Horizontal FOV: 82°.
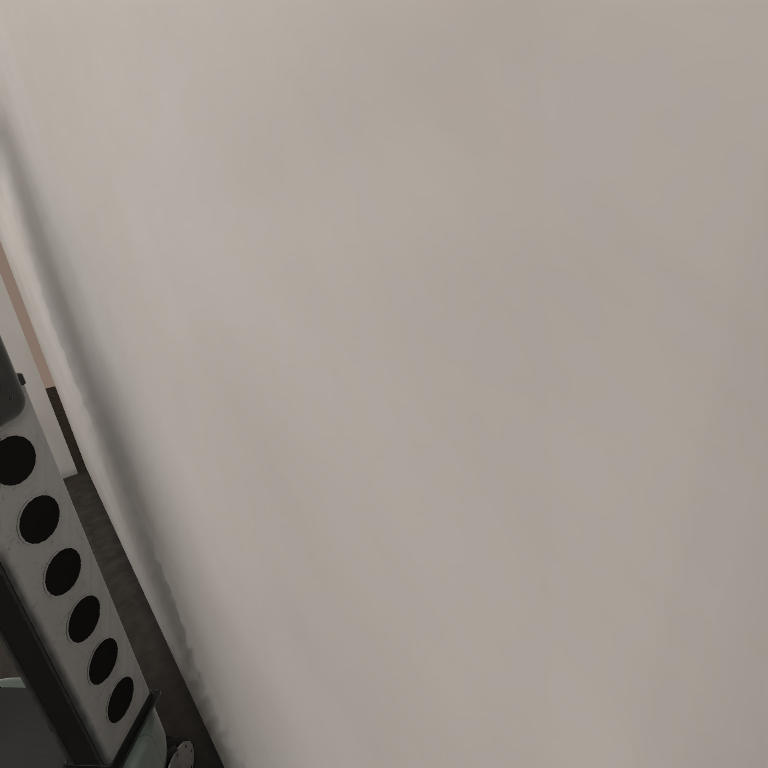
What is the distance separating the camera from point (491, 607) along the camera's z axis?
9.2 centimetres

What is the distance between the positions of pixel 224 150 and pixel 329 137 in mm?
50

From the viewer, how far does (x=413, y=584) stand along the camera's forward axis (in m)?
0.114

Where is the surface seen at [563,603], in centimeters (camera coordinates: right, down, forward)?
(3.1, 3.8, 7.7)

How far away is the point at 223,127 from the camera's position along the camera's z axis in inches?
4.64

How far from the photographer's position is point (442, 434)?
0.288 ft

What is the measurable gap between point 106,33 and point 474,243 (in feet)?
0.608

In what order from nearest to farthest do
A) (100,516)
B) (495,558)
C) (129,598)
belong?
(495,558), (129,598), (100,516)

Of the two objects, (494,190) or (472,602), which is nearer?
(494,190)

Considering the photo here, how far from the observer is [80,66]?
0.202 meters

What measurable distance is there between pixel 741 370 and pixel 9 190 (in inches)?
38.25

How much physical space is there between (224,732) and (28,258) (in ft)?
2.990

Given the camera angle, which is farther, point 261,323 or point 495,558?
point 261,323

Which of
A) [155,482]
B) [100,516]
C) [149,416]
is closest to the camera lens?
[149,416]

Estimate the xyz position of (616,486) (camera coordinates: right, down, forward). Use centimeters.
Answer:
(3.3, 1.5, 6.3)

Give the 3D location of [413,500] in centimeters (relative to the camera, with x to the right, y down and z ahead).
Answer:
(0.7, 2.7, 10.2)

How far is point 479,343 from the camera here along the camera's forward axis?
0.074m

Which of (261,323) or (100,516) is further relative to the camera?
(100,516)

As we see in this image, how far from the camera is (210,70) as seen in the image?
0.114 meters

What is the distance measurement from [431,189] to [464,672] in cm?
10.9

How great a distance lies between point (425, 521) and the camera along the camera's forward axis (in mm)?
101

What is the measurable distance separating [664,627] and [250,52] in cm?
13.4

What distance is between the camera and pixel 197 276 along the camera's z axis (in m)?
0.167
